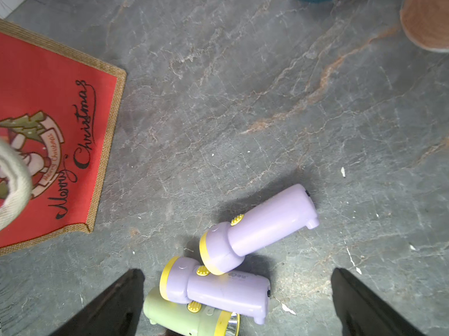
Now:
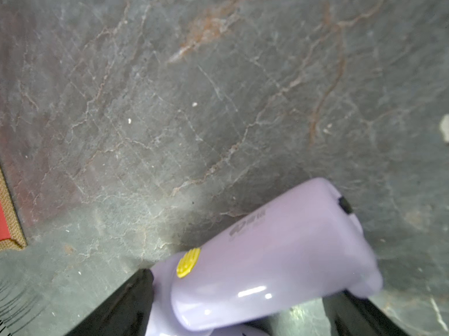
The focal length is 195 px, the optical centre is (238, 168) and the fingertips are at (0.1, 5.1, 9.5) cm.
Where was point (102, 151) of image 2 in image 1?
[190, 168]
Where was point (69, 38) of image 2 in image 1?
[193, 115]
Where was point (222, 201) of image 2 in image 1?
[253, 198]
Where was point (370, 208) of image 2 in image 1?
[319, 202]
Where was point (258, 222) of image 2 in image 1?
[273, 199]
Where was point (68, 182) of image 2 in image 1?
[157, 184]
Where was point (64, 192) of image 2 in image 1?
[150, 190]
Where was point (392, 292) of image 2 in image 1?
[331, 246]
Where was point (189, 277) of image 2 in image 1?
[238, 224]
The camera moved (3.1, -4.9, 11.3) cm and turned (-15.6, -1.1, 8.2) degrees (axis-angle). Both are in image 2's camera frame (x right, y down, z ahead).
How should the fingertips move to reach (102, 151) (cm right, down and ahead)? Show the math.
Match in image 1: (190, 168)
Lens distortion: small
Corrected for the turn = (190, 168) rotated by (15.6, 1.1, -8.2) degrees = (189, 121)
Disparity in x = 189 - 102 = 87 px
Pixels from centre = 189 - 238 = -49 px
Depth = (focal length × move right - pixels from centre × move ahead) / disparity = (195 × 3.1 - (-49) × 11.3) / 87 = (604.5 - (-553.7)) / 87 = 1158.2 / 87 = 13.3 cm
Right of the camera = (x - centre x) × depth / focal length = (102 - 238) × 13.3 / 195 = -9.3 cm
Down from the camera = (y - centre y) × depth / focal length = (151 - 168) × 13.3 / 195 = -1.2 cm
Offset = (right, down, depth) - fingertips = (-9.3, -1.2, 13.3) - (0.1, 5.1, 9.5) = (-9.4, -6.3, 3.8) cm
Between the fingers? no
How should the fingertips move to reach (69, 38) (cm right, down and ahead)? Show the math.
Match in image 1: (193, 115)
Lens distortion: small
Corrected for the turn = (193, 115) rotated by (15.6, 1.1, -8.2) degrees = (180, 60)
Disparity in x = 180 - 69 = 111 px
Pixels from centre = 180 - 238 = -58 px
Depth = (focal length × move right - pixels from centre × move ahead) / disparity = (195 × 3.1 - (-58) × 11.3) / 111 = (604.5 - (-655.4)) / 111 = 1259.9 / 111 = 11.4 cm
Right of the camera ≈ -9.9 cm
Down from the camera ≈ -7.1 cm
Offset = (right, down, depth) - fingertips = (-9.9, -7.1, 11.4) - (0.1, 5.1, 9.5) = (-10.0, -12.2, 1.9) cm
Between the fingers? no
